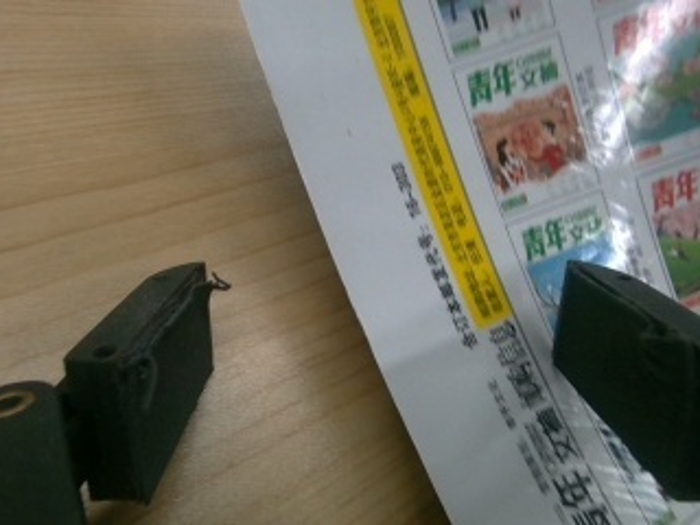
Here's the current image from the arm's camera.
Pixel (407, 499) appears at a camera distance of 103 millimeters.
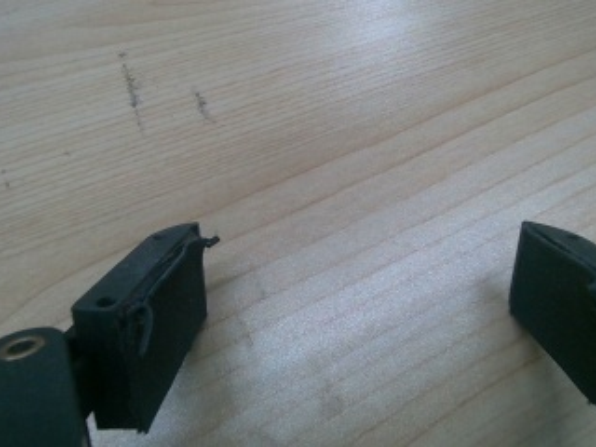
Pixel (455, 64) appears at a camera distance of 141 millimeters.
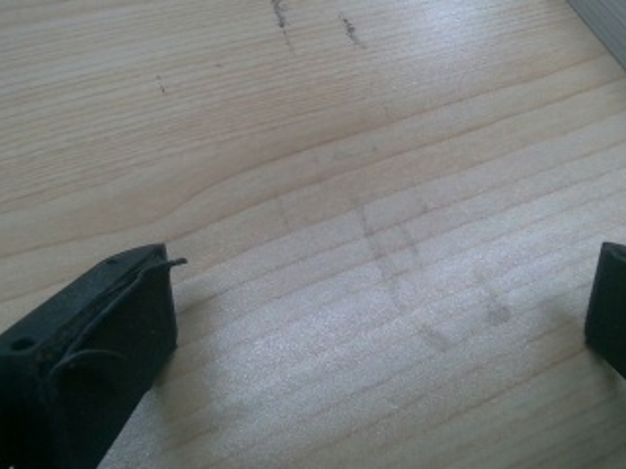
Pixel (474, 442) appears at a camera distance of 85 millimeters.
